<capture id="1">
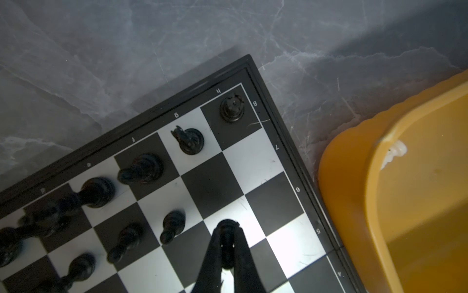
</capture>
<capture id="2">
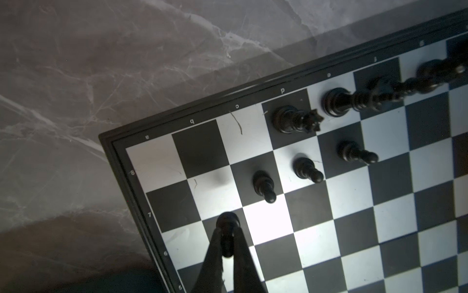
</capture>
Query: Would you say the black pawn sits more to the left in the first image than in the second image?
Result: yes
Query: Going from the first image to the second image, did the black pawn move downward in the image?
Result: no
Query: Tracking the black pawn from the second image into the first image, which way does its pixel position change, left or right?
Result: left
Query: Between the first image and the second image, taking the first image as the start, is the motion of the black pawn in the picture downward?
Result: no
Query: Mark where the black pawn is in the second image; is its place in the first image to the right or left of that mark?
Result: left
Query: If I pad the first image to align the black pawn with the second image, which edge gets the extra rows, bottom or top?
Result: bottom
